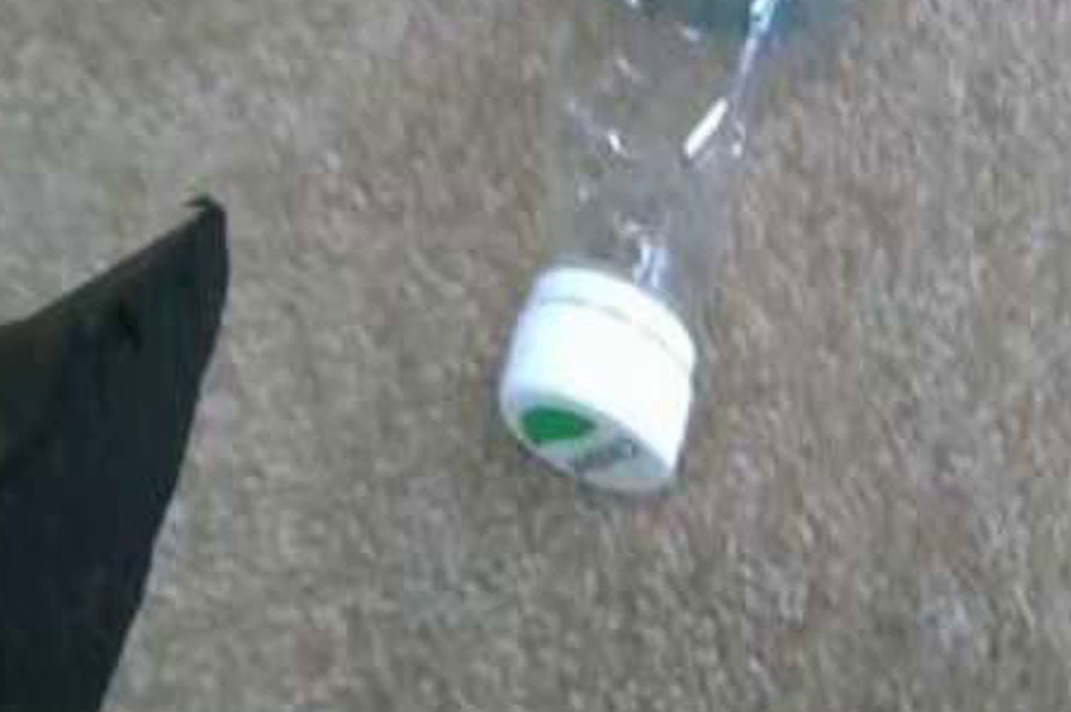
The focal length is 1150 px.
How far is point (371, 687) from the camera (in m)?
0.193
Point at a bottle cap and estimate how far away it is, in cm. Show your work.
Location: (594, 395)
Opposite edges: (509, 356), (691, 401)
Span in the image = √((691 − 509)² + (401 − 356)²) = 187 px
Actual span ≈ 3.1 cm
Depth = focal length × actual span ÷ span in the image = 1150 × 3.1 ÷ 187 = 19.1 cm
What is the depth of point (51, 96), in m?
0.242
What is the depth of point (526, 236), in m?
0.237
